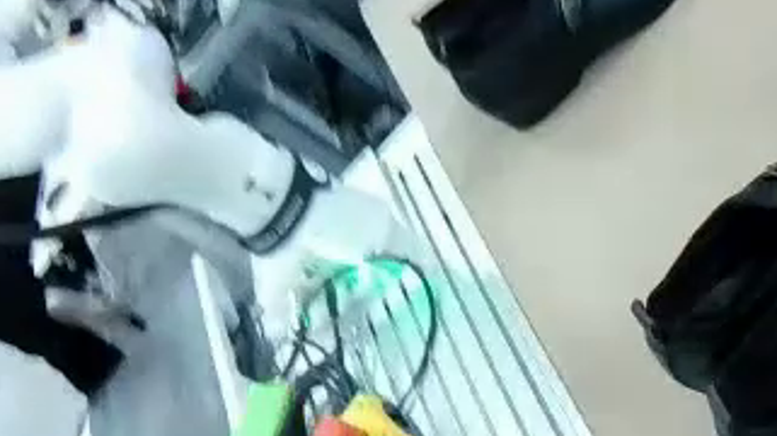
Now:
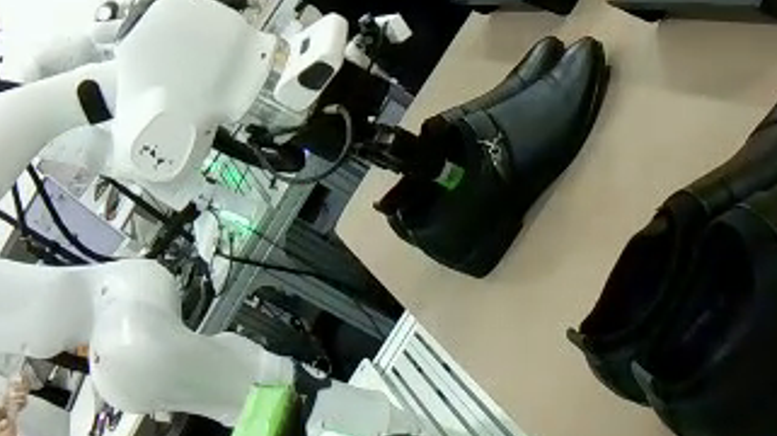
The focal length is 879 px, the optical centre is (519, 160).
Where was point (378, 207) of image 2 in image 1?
[416, 22]
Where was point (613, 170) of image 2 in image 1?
[703, 54]
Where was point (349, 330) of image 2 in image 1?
[354, 79]
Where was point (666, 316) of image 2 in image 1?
[762, 336]
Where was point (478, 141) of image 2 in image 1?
out of view
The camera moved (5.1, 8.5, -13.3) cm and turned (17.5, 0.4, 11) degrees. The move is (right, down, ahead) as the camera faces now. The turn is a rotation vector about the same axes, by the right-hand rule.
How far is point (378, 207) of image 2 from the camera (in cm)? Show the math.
In image 1: (416, 22)
Lens distortion: small
Without the rotation = (416, 22) rotated by (-17.5, -0.4, -11) degrees = (411, 314)
Parallax in y = 314 − 207 = 107 px
Pixels from centre = 314 − 160 = 154 px
Depth = (focal length × move down − pixels from centre × move ahead) ÷ parallax = (879 × 8.5 − 154 × (-13.3)) ÷ 107 = (7471.5 − (-2048.2)) ÷ 107 = 9519.7 ÷ 107 = 89.0 cm
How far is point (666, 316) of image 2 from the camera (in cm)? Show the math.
In image 1: (762, 336)
Lens distortion: too large to triangulate
Depth by eye ≈ 48.7 cm
